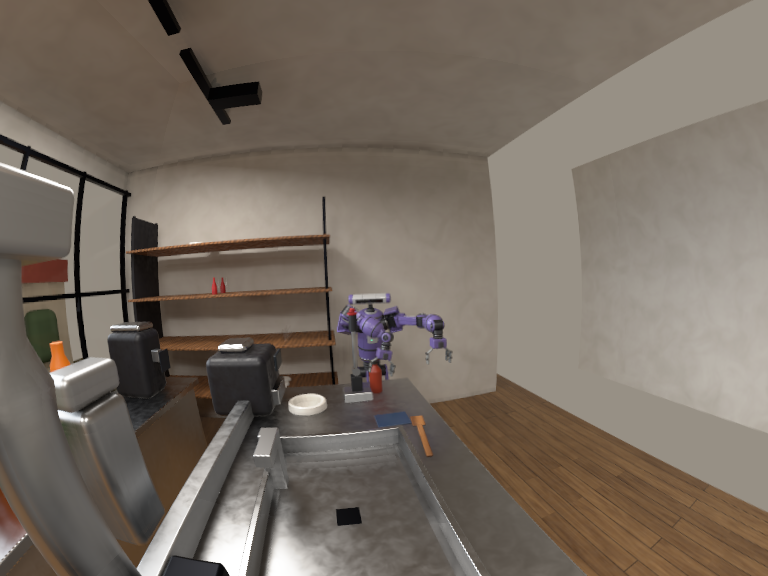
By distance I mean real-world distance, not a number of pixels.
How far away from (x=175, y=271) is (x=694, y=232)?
20.595 feet

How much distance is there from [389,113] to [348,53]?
1.009m

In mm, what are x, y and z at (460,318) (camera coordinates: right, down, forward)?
(985, 393, 3798)

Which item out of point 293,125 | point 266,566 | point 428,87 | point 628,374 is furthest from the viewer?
point 628,374

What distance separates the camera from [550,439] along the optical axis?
2478mm

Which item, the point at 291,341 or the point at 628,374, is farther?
the point at 628,374

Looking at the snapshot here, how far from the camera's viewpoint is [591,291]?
4041 mm

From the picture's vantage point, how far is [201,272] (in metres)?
3.172

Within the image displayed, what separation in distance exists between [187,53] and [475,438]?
4071 mm

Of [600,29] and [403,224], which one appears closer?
[600,29]

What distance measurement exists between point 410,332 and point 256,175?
2.696 metres

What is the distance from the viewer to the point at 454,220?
373.5 cm

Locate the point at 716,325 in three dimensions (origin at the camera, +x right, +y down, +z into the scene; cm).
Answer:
(373.6, 42.1, 188.3)

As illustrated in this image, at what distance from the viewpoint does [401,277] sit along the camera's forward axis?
3.631 metres

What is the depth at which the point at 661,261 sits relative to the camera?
2.698m

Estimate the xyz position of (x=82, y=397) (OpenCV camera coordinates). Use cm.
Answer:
(-77.2, 28.0, 45.9)

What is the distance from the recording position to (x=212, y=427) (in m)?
2.974

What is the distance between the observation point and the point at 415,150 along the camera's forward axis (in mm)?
3607

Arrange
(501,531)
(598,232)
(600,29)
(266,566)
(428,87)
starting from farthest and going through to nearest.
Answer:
(598,232) → (428,87) → (600,29) → (501,531) → (266,566)

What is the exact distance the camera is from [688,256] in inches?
89.50

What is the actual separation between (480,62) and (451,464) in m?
2.581

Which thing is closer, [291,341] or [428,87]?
[428,87]

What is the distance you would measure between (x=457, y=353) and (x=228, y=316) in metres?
2.907
